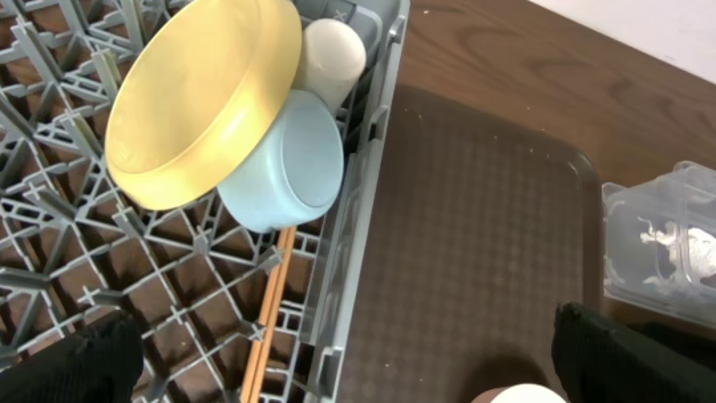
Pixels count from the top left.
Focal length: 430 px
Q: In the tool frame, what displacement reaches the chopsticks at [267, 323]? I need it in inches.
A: Left by 2.4 in, down by 7.4 in and forward by 7.5 in.
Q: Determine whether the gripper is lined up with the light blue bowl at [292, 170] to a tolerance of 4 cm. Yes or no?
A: No.
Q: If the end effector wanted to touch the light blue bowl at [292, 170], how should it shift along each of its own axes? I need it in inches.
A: Left by 1.4 in, down by 2.3 in and forward by 8.2 in.
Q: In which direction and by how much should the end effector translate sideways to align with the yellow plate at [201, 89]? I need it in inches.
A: Left by 3.5 in.
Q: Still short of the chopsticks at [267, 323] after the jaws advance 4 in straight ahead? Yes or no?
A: Yes.
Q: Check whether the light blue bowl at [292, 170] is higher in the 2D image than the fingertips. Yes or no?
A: Yes.
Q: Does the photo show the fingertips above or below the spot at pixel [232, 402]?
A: Above.
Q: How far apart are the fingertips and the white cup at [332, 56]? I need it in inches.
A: 11.1 in.
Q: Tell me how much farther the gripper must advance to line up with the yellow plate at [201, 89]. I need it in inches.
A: 7.8 in.
